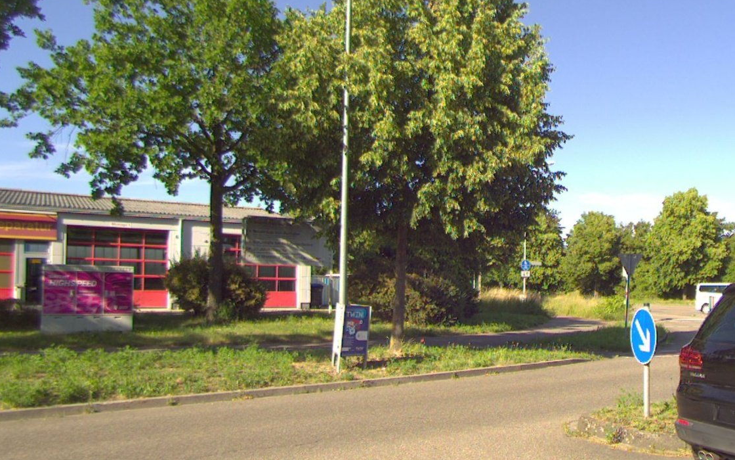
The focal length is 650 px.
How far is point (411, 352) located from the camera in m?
13.0

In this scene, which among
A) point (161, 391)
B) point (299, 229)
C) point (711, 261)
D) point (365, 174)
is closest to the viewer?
point (161, 391)

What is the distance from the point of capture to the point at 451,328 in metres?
21.2

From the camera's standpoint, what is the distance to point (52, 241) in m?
29.0

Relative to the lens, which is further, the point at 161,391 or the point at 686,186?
the point at 686,186

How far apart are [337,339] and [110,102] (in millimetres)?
9849

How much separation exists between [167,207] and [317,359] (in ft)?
67.3

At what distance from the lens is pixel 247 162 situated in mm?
20275

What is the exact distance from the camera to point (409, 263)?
75.5ft

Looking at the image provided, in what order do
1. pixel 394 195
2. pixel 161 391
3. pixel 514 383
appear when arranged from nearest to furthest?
1. pixel 161 391
2. pixel 514 383
3. pixel 394 195

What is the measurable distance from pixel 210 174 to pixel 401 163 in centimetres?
914

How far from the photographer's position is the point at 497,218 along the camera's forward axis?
531 inches

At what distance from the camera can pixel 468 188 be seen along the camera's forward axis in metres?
13.3

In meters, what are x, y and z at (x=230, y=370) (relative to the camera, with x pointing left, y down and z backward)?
(2.18, 2.19, -10.75)

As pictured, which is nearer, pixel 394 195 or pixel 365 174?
pixel 365 174

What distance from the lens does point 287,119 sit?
12288 millimetres

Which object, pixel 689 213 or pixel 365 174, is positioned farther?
pixel 689 213

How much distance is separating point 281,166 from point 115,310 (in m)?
6.07

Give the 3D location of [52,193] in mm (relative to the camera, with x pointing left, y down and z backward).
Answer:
(14589, -1570, -33155)

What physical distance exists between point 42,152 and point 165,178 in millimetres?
3296

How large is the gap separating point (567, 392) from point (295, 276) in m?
24.9

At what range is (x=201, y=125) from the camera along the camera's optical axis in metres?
21.0

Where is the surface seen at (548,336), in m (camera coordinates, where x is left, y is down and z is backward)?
(-5.41, 3.06, -18.68)
